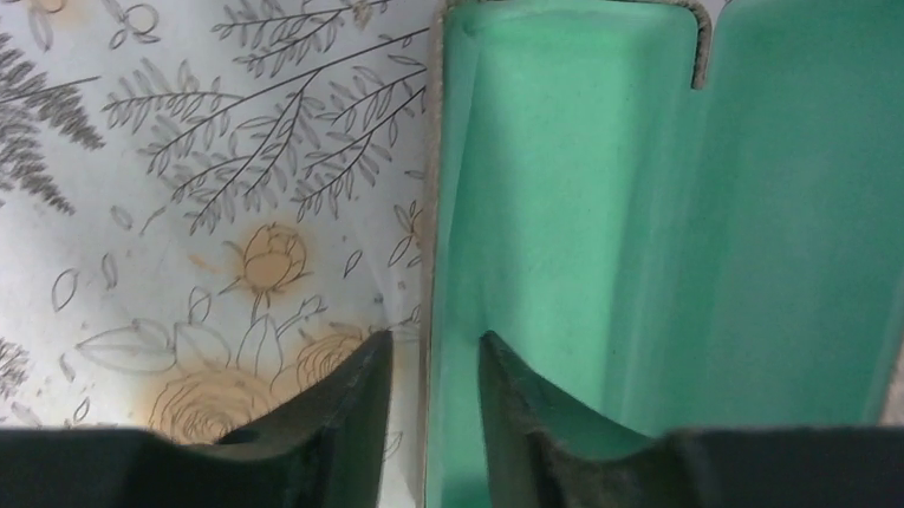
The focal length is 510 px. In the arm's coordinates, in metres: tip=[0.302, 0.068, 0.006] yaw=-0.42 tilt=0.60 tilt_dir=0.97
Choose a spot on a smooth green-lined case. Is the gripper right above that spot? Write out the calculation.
Smooth green-lined case: pixel (680, 241)
Spot straight below the gripper: (433, 342)
Gap right in the picture: about 0.068 m
Gap up in the picture: about 0.029 m
Picture right, in the arm's axes = (cos(yaw), sin(yaw)) = (cos(-0.42), sin(-0.42)) = (0.913, -0.408)
Picture up, in the arm's axes = (-sin(yaw), cos(yaw)) = (0.408, 0.913)
Move = gap right * picture right + gap up * picture up = 0.068 * (0.913, -0.408) + 0.029 * (0.408, 0.913) = (0.074, -0.001) m
Goal = tip + move = (0.302, 0.068) + (0.074, -0.001) = (0.376, 0.067) m
Length of the move = sqrt(0.074^2 + (-0.001)^2) = 0.074 m
Lined up (within 0.02 m)? 0.074 >= 0.02, so no
